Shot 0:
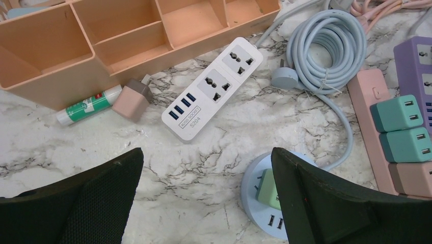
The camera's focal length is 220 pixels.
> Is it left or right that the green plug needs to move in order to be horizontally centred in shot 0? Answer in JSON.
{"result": "left"}
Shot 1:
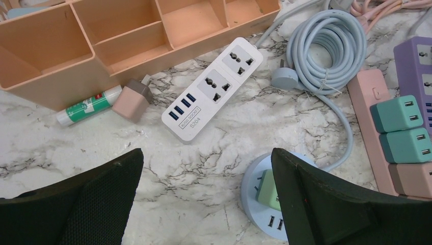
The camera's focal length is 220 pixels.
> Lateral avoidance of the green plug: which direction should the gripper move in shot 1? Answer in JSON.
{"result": "left"}
